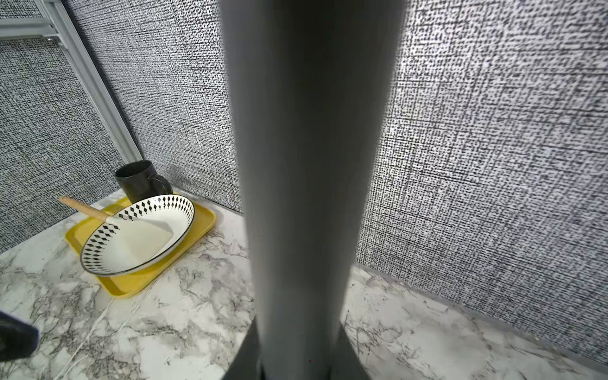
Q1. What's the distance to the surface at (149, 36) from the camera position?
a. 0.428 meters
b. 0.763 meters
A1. a

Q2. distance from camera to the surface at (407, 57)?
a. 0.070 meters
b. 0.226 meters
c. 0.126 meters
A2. b

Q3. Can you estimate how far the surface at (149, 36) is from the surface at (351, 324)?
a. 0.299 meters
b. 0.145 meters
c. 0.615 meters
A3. c

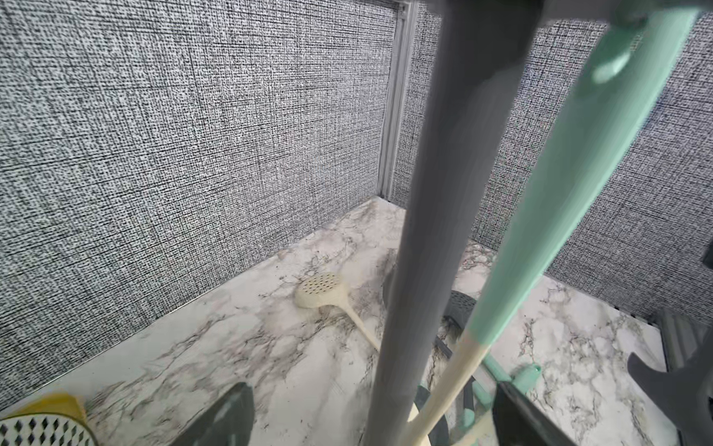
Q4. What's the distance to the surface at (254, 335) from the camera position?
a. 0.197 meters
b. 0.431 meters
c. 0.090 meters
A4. b

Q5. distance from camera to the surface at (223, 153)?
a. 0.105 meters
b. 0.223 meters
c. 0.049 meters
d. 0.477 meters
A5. d

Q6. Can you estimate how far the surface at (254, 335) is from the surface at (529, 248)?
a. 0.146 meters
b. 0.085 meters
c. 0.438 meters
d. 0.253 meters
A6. c

